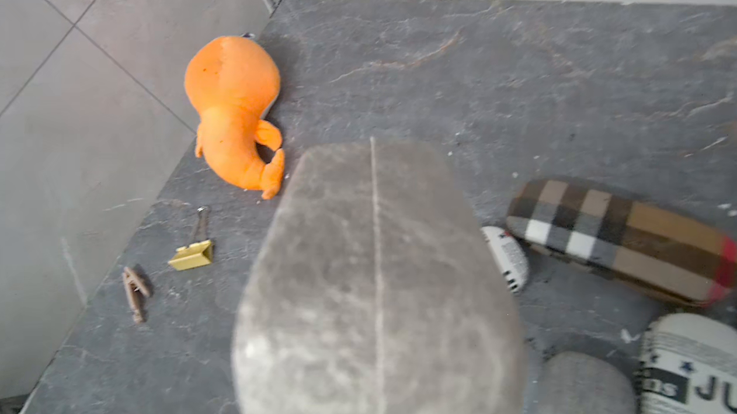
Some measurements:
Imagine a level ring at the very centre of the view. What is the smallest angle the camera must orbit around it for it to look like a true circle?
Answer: around 34°
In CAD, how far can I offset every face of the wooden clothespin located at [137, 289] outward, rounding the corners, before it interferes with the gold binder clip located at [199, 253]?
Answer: around 40 mm
